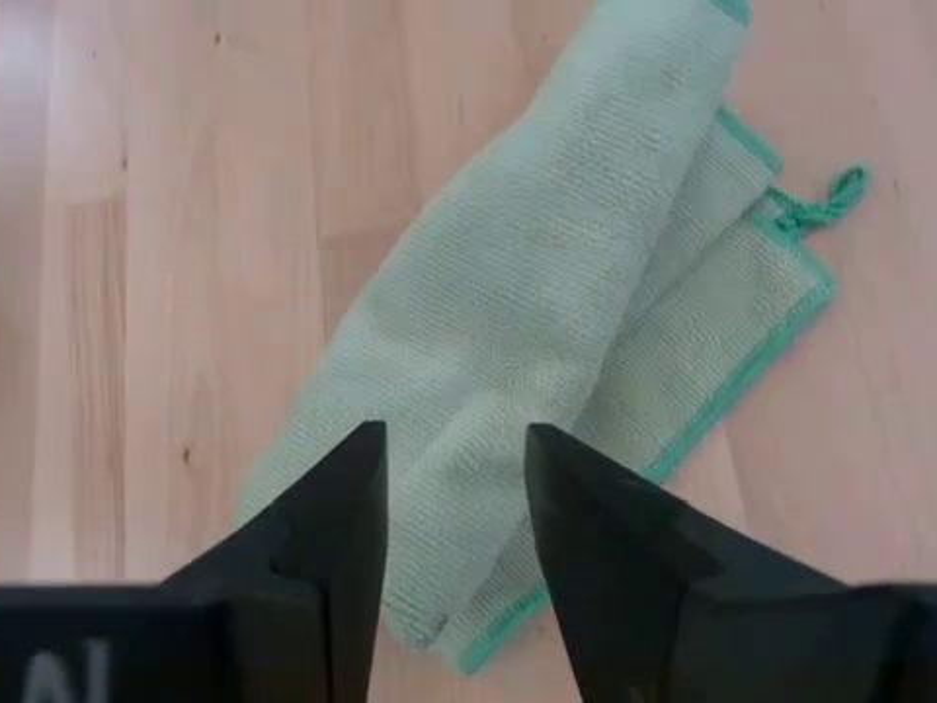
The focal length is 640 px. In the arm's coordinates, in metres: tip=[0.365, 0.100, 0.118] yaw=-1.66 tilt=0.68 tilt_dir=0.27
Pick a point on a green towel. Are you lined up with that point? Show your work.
Green towel: at (586, 260)
Where the gripper would land if it went straight down: (537, 495)
Gap right in the image ~ 0.022 m
Gap up in the image ~ 0.066 m
Image right, in the arm's axes = (cos(yaw), sin(yaw)) = (cos(-1.66), sin(-1.66)) = (-0.089, -0.996)
Image up, in the arm's axes = (-sin(yaw), cos(yaw)) = (0.996, -0.089)
Move = gap right * image right + gap up * image up = 0.022 * (-0.089, -0.996) + 0.066 * (0.996, -0.089) = (0.064, -0.028) m
Target = tip + move = (0.365, 0.100) + (0.064, -0.028) = (0.429, 0.072) m
Distance to move = sqrt(0.064**2 + (-0.028)**2) = 0.070 m
Lined up (within 0.02 m)? 0.070 >= 0.02, so no
